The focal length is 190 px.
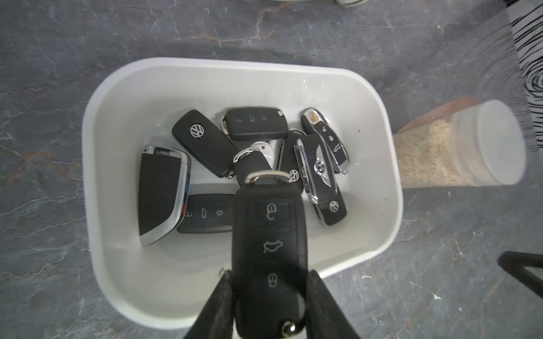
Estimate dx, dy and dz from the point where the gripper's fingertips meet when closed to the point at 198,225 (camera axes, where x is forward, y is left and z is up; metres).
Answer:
(0.073, 0.063, 0.005)

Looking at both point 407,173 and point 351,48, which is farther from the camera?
point 351,48

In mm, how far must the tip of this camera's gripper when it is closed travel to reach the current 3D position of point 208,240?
109

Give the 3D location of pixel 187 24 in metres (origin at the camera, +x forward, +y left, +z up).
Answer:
(0.203, 0.087, 0.148)

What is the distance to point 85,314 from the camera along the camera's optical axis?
153mm

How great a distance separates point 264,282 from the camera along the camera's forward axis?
3.23 inches

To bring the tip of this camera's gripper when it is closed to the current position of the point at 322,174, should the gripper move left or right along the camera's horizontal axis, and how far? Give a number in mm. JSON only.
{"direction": "right", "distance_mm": 56}

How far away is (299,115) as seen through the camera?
9.10 inches

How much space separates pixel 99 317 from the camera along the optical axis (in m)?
0.155

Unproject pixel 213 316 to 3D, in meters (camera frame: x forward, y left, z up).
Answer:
(0.065, 0.019, -0.047)

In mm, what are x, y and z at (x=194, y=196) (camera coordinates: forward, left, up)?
(171, 67, -21)

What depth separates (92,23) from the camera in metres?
0.176

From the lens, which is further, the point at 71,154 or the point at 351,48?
the point at 351,48

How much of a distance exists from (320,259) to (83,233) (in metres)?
0.201

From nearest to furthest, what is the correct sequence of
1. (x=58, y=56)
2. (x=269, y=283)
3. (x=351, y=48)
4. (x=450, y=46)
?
(x=269, y=283) < (x=58, y=56) < (x=351, y=48) < (x=450, y=46)

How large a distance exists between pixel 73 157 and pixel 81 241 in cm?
6.7

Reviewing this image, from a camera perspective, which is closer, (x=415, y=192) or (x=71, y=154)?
(x=71, y=154)

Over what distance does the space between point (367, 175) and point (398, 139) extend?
0.048 meters

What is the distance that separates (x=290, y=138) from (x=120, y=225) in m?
0.163

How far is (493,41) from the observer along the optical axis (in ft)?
1.364

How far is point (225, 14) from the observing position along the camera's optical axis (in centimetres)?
21.8

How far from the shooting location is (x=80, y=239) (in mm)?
157

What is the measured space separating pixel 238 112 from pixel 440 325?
394 millimetres

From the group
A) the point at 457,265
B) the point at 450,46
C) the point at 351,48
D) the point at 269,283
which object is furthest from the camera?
the point at 450,46

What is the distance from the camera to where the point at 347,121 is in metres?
0.224

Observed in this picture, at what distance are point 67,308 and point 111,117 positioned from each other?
14.8 centimetres

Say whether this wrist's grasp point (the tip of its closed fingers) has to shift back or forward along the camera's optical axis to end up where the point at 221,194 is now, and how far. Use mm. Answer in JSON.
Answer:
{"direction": "forward", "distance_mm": 83}
